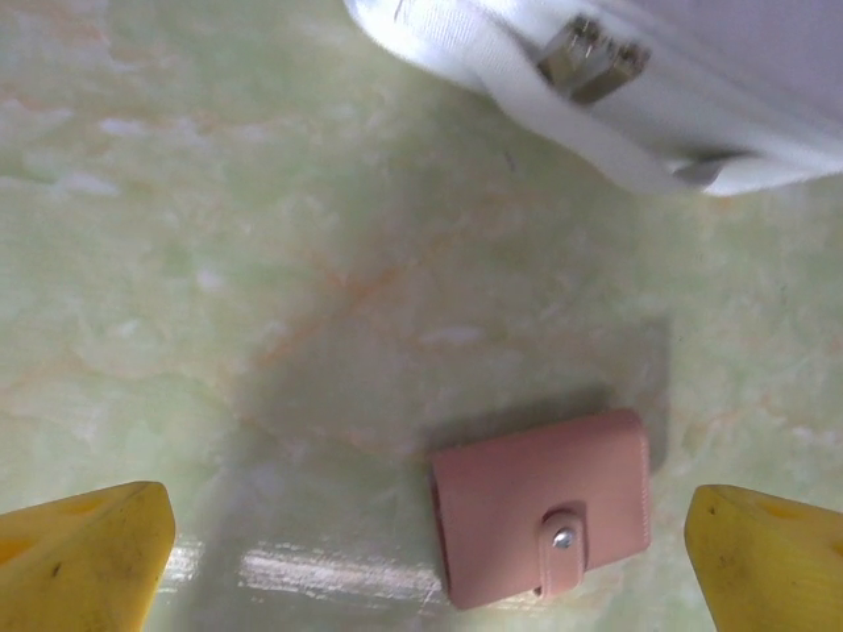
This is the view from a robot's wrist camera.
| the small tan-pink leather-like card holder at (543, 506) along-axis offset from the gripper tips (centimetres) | 9.3 |
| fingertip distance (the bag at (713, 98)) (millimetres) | 174 |
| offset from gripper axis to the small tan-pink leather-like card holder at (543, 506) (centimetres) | right: 5.2 and down: 11.5 |
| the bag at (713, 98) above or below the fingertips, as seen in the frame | above |
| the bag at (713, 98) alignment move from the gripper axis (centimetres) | right: 10.1 and up: 5.1 |
